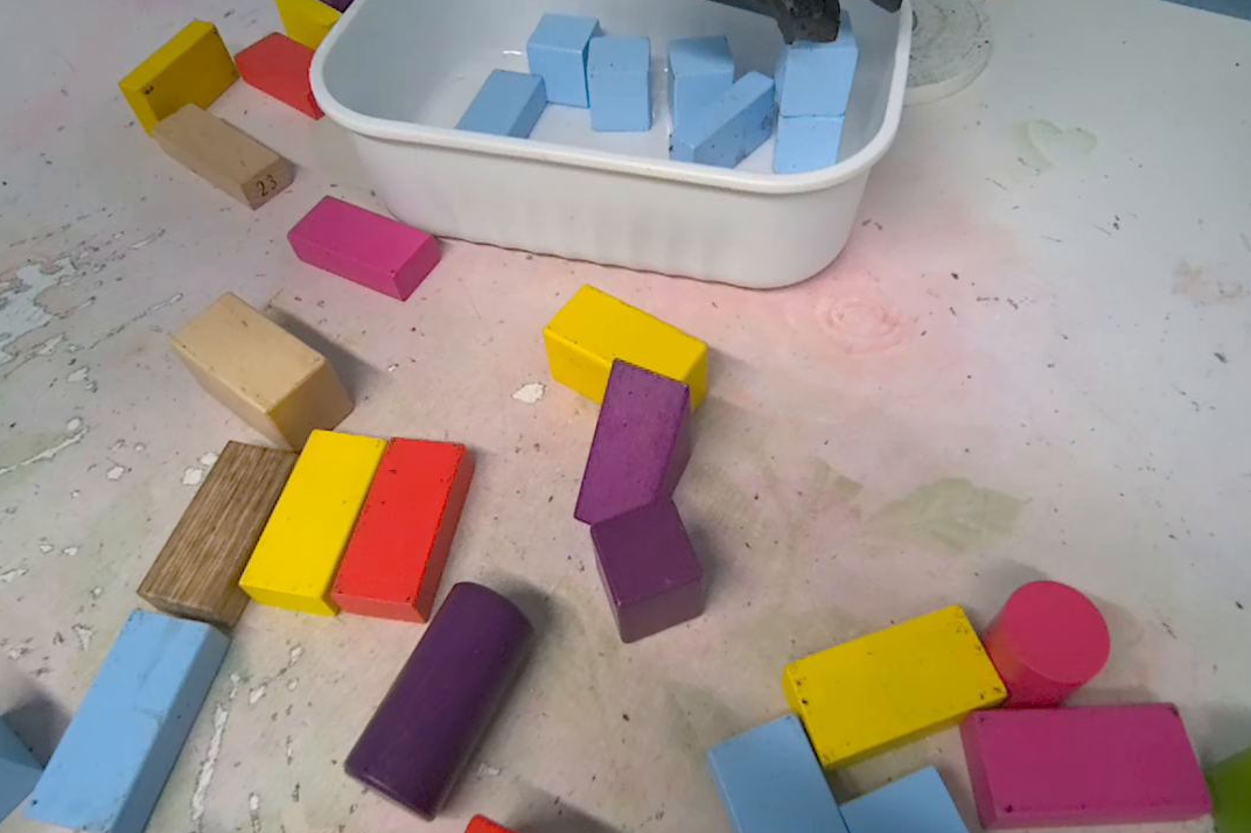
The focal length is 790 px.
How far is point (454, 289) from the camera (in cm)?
35.1
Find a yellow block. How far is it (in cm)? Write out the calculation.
Position in the image: (900, 683)
Endpoints: (802, 720), (986, 653)
Size in pixels = sqrt((986 - 802)^2 + (720 - 653)^2) = 196 px
Real size: about 6.0 cm
Depth = focal length * real size / size in pixels = 790 * 6.0 / 196 = 24.2 cm
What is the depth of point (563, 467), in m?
0.30
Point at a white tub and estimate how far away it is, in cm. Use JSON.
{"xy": [573, 191], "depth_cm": 31.6}
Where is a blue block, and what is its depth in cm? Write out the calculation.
Position in the image: (106, 775)
Endpoints: (82, 704), (179, 748)
Size in pixels = sqrt((179 - 82)^2 + (748 - 704)^2) = 107 px
Real size: about 3.2 cm
Depth = focal length * real size / size in pixels = 790 * 3.2 / 107 = 23.6 cm
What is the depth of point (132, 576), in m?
0.28
